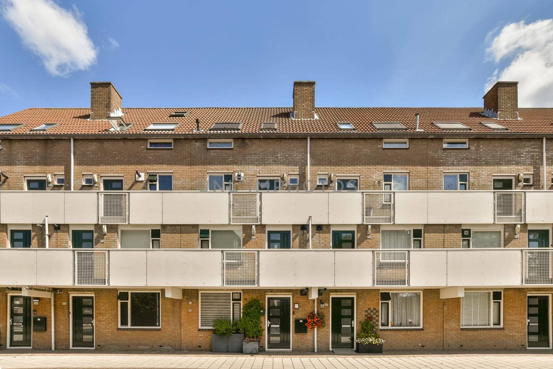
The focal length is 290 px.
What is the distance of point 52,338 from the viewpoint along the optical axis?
39.6 feet

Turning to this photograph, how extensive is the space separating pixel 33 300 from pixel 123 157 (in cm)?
710

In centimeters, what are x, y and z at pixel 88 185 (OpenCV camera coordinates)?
(-799, 4, 1219)

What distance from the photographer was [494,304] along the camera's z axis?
12.2m

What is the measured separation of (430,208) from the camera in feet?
37.6

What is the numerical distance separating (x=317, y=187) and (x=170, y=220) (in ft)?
20.2

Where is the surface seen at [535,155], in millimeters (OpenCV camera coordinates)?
(11000, -1249, 12188)

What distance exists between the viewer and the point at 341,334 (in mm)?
12031

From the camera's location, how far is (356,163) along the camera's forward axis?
484 inches

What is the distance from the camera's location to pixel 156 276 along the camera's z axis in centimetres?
1088

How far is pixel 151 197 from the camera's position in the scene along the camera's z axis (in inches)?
453

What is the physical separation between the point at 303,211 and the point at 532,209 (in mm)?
9106

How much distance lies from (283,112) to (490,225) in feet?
35.7

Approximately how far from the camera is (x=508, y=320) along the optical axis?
39.5 feet

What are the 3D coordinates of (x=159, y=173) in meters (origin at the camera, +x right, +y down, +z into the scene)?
(-5.08, -0.49, 12.41)

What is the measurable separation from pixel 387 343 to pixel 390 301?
1.73 m

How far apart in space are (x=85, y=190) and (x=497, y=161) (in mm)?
17505

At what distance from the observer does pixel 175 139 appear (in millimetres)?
12406
